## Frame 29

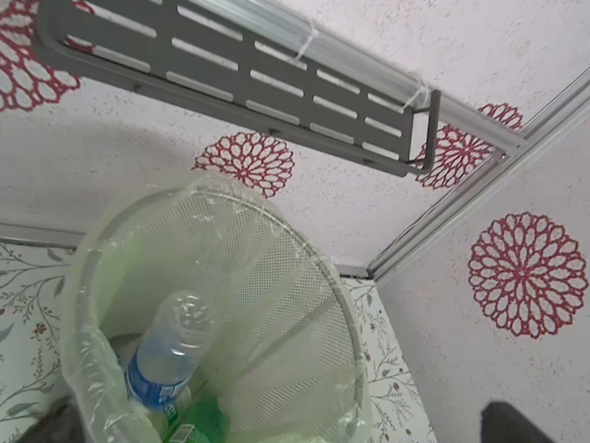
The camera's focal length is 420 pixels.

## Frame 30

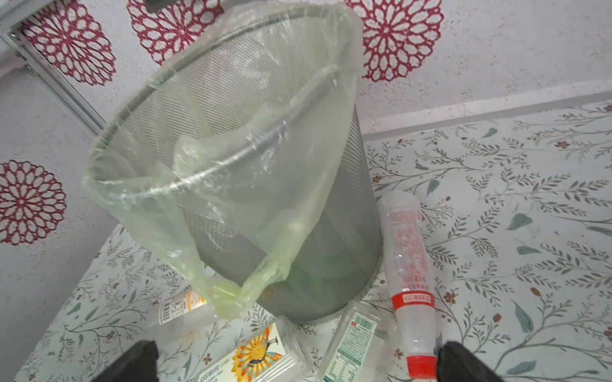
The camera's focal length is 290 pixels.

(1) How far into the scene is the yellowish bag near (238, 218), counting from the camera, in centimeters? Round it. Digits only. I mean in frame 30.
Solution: 18
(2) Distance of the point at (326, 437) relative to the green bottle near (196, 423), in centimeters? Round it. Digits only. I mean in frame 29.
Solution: 24
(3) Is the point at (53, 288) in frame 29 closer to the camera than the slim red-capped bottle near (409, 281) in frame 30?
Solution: no
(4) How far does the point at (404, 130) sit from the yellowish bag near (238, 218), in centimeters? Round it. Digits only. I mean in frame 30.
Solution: 47
